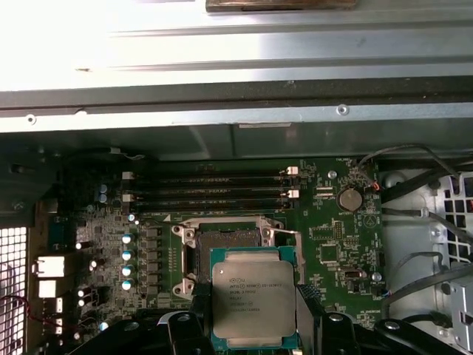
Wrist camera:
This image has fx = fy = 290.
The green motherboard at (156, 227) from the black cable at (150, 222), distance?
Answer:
I'd say 0.3 inches.
